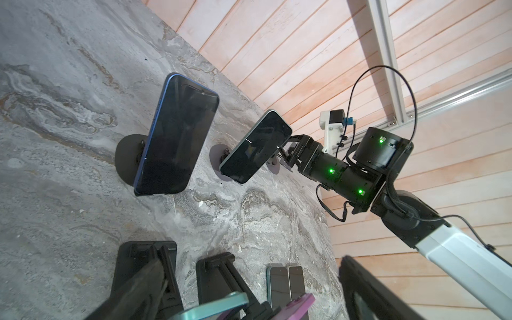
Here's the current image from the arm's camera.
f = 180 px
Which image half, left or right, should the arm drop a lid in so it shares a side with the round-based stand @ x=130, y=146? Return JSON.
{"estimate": "left"}
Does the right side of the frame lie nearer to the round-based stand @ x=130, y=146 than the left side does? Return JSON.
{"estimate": "no"}
